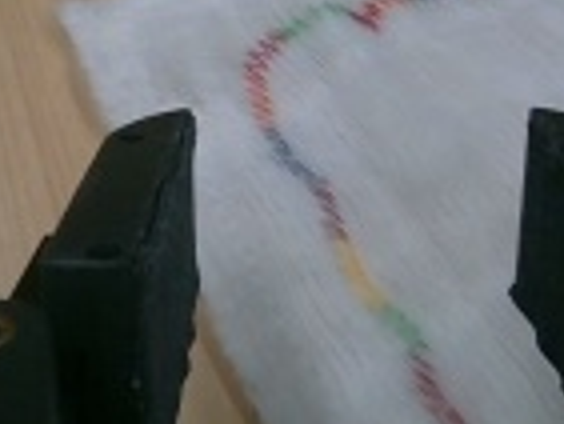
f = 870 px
the coloured stitching at pixel (382, 306) to the point at (222, 70) straight line ... 0.055 meters.
the point at (194, 66) distance from viewpoint ... 0.168 meters.
the point at (558, 406) to the point at (262, 330) straight line ... 0.050 meters.
the point at (334, 318) to the point at (194, 66) dist ... 0.056 meters.
